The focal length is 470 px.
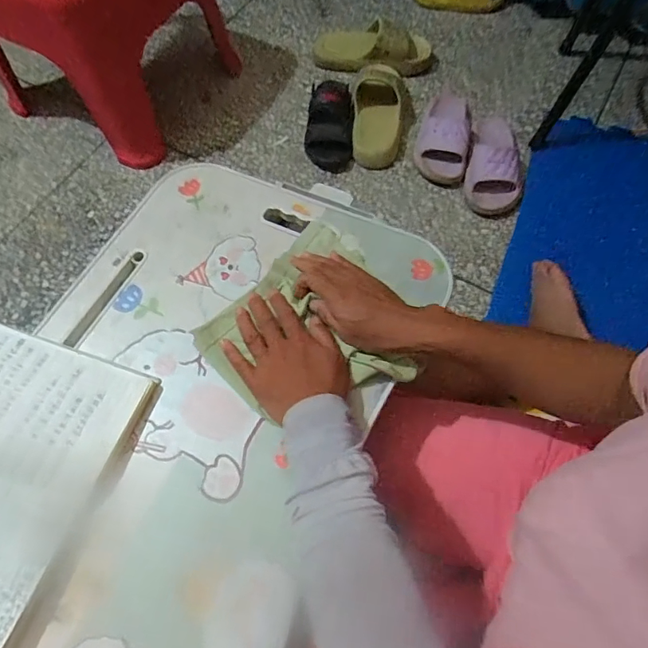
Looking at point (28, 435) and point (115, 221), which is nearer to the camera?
point (28, 435)

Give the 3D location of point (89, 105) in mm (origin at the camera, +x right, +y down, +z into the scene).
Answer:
(-415, -387, 824)

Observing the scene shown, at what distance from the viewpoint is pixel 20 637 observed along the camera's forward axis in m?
0.368

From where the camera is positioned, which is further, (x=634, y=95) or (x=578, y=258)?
(x=634, y=95)

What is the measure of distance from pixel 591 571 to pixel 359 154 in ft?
2.620

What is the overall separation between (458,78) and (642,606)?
97.7cm

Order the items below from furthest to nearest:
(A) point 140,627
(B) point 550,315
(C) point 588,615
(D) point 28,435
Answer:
(B) point 550,315
(D) point 28,435
(A) point 140,627
(C) point 588,615

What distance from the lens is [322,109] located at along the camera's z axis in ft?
2.932

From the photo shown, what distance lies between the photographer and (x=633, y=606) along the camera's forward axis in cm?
21.8

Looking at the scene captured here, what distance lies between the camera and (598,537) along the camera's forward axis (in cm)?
25.5

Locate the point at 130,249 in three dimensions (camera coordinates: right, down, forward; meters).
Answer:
(-0.227, -0.087, 0.546)

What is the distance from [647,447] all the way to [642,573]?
7.5cm

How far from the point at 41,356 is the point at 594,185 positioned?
863 millimetres

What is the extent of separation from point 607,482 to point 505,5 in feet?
3.473

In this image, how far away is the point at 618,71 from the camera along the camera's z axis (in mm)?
904

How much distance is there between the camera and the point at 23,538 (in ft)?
1.287

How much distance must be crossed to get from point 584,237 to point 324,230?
486 mm

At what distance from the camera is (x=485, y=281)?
77.4cm

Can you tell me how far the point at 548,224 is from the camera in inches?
31.51

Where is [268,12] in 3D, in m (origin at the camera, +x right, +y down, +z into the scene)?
(-0.126, -0.699, 1.048)

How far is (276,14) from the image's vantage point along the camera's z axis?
1.045 metres

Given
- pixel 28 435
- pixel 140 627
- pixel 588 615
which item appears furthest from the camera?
pixel 28 435

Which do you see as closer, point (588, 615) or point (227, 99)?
point (588, 615)
